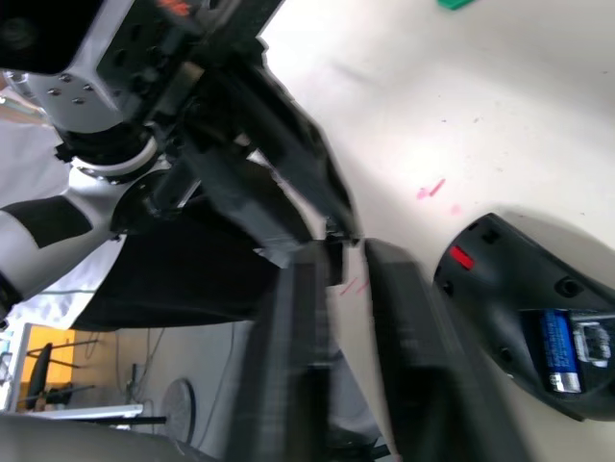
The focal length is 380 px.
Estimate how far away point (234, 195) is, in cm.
11.6
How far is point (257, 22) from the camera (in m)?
0.125
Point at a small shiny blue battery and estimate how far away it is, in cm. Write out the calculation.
Location: (564, 380)
Edge pixels: (552, 309), (566, 392)
Span in pixels = √((566 − 552)² + (392 − 309)²) = 84 px
Physical span ≈ 3.4 cm
Depth = focal length × physical span / span in pixels = 380 × 3.4 / 84 = 15.4 cm
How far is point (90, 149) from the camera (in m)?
0.240
